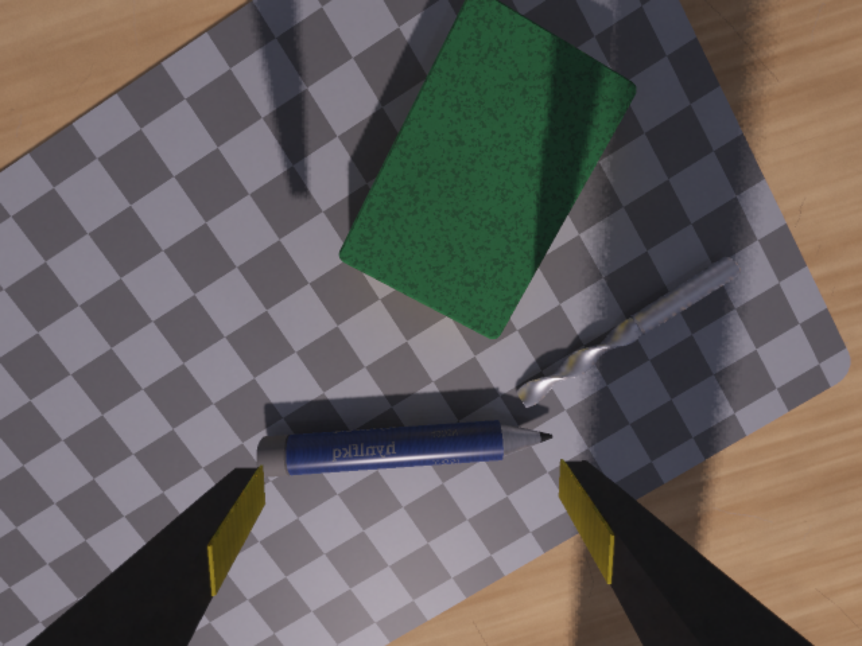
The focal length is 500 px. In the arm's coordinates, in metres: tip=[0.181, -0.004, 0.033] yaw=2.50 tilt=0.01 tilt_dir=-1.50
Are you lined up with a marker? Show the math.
Marker: at (392, 447)
Where the gripper would land: (413, 393)
Offset right in the picture ~ -0.010 m
Offset up in the picture ~ -0.019 m
Picture right, in the arm's axes = (cos(yaw), sin(yaw)) = (cos(2.50), sin(2.50)) = (-0.801, 0.598)
Picture up, in the arm's axes = (-sin(yaw), cos(yaw)) = (-0.598, -0.801)
Move = offset right * picture right + offset up * picture up = -0.010 * (-0.801, 0.598) + (-0.019) * (-0.598, -0.801) = (0.019, 0.009) m
Target = tip + move = (0.181, -0.004) + (0.019, 0.009) = (0.200, 0.005) m
Distance to move = sqrt(0.019**2 + 0.009**2) = 0.021 m
Lined up (within 0.02 m)? 0.021 >= 0.02, so no
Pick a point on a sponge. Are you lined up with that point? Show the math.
Sponge: at (486, 166)
Where the gripper would land: (413, 393)
Offset right in the picture ~ 0.027 m
Offset up in the picture ~ 0.095 m
Picture right, in the arm's axes = (cos(yaw), sin(yaw)) = (cos(2.50), sin(2.50)) = (-0.801, 0.598)
Picture up, in the arm's axes = (-sin(yaw), cos(yaw)) = (-0.598, -0.801)
Move = offset right * picture right + offset up * picture up = 0.027 * (-0.801, 0.598) + 0.095 * (-0.598, -0.801) = (-0.078, -0.060) m
Target = tip + move = (0.181, -0.004) + (-0.078, -0.060) = (0.103, -0.064) m
Distance to move = sqrt((-0.078)**2 + (-0.060)**2) = 0.098 m
Lined up (within 0.02 m)? 0.098 >= 0.02, so no
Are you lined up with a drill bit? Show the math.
Drill bit: at (635, 327)
Where the gripper would land: (413, 393)
Offset right in the picture ~ 0.097 m
Offset up in the picture ~ 0.032 m
Picture right, in the arm's axes = (cos(yaw), sin(yaw)) = (cos(2.50), sin(2.50)) = (-0.801, 0.598)
Picture up, in the arm's axes = (-sin(yaw), cos(yaw)) = (-0.598, -0.801)
Move = offset right * picture right + offset up * picture up = 0.097 * (-0.801, 0.598) + 0.032 * (-0.598, -0.801) = (-0.097, 0.032) m
Target = tip + move = (0.181, -0.004) + (-0.097, 0.032) = (0.084, 0.028) m
Distance to move = sqrt((-0.097)**2 + 0.032**2) = 0.102 m
Lined up (within 0.02 m)? 0.102 >= 0.02, so no
